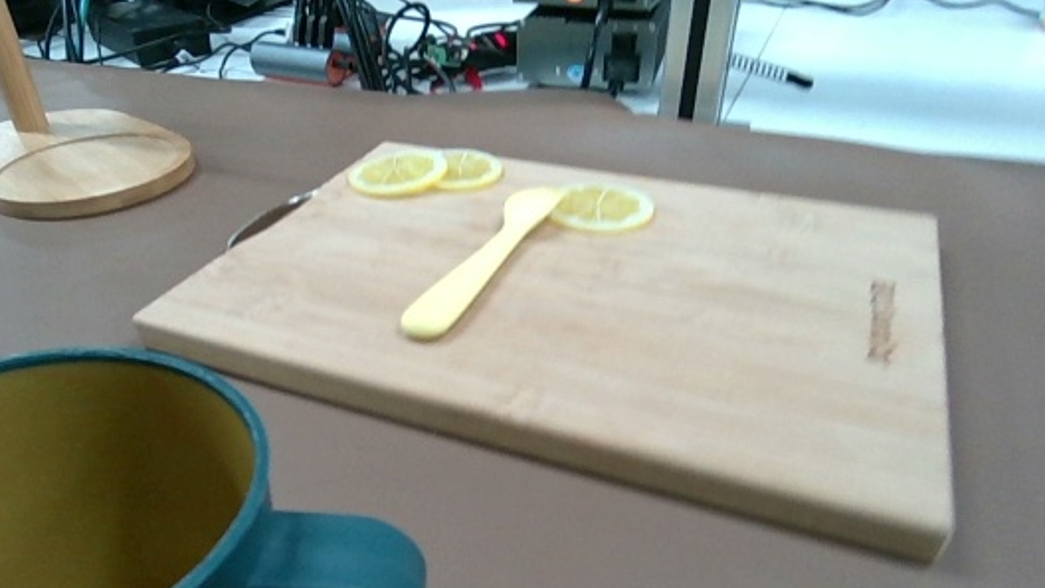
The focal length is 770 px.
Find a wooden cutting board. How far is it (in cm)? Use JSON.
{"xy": [737, 353], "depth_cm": 30.8}
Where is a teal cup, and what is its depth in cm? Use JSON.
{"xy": [60, 565], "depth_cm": 16.1}
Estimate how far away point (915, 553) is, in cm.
24.1
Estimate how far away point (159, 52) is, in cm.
82.8
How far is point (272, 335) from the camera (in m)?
0.33
